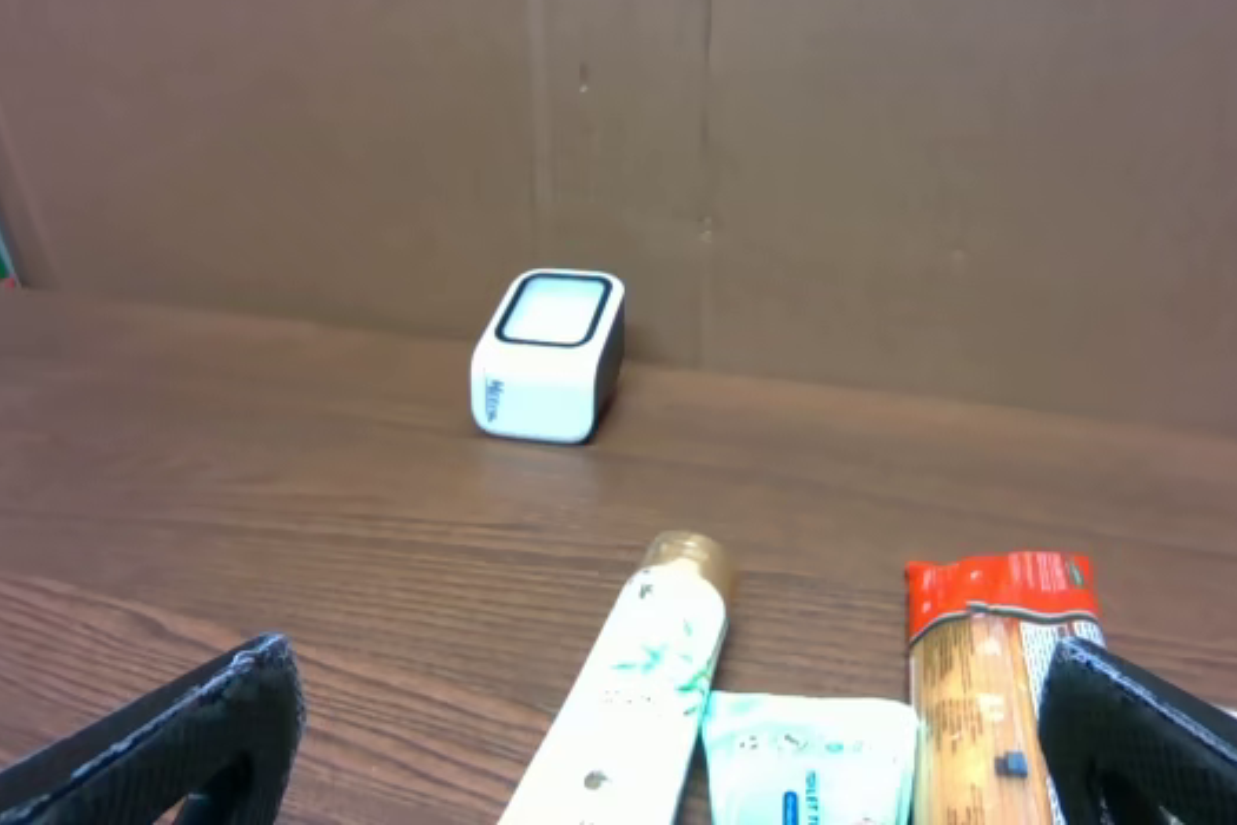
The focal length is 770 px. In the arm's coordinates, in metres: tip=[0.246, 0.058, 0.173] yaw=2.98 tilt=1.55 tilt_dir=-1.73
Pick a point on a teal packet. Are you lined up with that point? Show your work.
Teal packet: at (806, 755)
Going straight down, the gripper lands: below the image
Error right in the image ≈ 0.050 m
Error up in the image ≈ 0.118 m
Image right, in the arm's axes = (cos(yaw), sin(yaw)) = (cos(2.98), sin(2.98)) = (-0.987, 0.161)
Image up, in the arm's axes = (-sin(yaw), cos(yaw)) = (-0.161, -0.987)
Move = error right × image right + error up × image up = 0.050 × (-0.987, 0.161) + 0.118 × (-0.161, -0.987) = (-0.068, -0.108) m
New position = tip + move = (0.246, 0.058) + (-0.068, -0.108) = (0.178, -0.050) m
Length of the move = √((-0.068)² + (-0.108)²) = 0.128 m
Lined up (within 0.02 m)? 0.128 ≥ 0.02, so no
